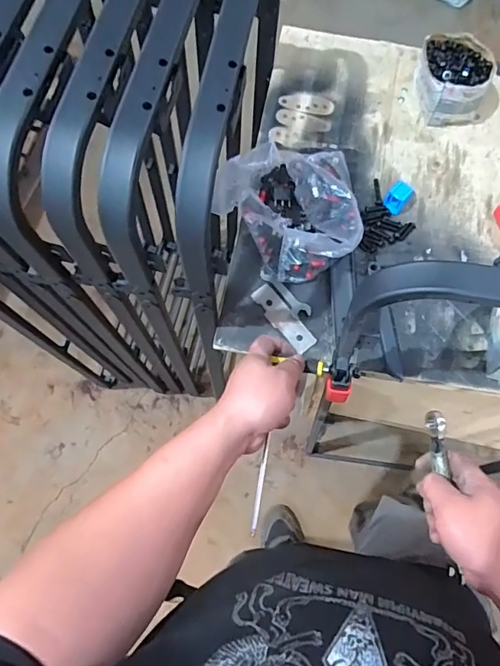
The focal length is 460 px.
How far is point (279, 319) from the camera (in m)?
0.666
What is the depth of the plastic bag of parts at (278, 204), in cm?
67.4
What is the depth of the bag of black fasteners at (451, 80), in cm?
77.1
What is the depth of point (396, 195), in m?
0.711
